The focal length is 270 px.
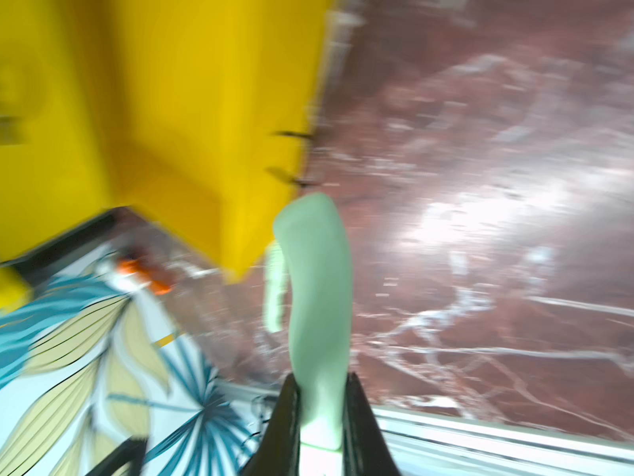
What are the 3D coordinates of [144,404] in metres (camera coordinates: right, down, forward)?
(-0.360, 0.323, 0.564)

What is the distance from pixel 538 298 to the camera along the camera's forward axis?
173mm

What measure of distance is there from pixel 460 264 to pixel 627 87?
112mm

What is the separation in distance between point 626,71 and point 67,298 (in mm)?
753

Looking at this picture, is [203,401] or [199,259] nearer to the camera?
[199,259]

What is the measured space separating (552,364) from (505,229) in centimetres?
11.3

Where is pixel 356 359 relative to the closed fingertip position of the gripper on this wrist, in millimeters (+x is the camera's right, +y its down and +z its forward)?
(44, 81, 214)

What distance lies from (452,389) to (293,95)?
0.279 m

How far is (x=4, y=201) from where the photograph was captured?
15.4 cm

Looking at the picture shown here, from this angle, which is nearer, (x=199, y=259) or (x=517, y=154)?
(x=517, y=154)

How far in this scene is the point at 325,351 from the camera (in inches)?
3.10

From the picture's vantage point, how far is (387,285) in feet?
0.750

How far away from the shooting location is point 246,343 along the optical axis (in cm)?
43.9

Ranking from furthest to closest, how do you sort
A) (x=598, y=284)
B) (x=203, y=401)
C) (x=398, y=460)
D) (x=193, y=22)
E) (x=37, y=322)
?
(x=203, y=401) > (x=37, y=322) > (x=398, y=460) > (x=193, y=22) > (x=598, y=284)

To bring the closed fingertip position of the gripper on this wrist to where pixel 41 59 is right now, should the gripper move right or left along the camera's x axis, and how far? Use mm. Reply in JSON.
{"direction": "left", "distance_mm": 145}

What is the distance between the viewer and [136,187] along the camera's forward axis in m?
0.228

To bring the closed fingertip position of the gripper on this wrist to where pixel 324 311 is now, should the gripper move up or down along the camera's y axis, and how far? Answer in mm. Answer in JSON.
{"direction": "up", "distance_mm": 30}

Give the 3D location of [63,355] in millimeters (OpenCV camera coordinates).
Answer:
(-465, 202, 498)

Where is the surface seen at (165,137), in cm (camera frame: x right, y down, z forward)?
(-14.2, -8.8, 25.0)

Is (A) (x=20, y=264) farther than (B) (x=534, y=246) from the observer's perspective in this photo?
Yes

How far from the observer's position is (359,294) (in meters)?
0.252

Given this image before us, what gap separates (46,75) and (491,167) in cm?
24.7

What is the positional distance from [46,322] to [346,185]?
2.035 ft

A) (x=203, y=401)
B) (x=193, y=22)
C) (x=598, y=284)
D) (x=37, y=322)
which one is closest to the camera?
(x=598, y=284)

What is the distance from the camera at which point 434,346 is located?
9.46 inches

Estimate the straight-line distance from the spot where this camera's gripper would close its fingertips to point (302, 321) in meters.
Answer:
0.034

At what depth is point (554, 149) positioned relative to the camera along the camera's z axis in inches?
5.12
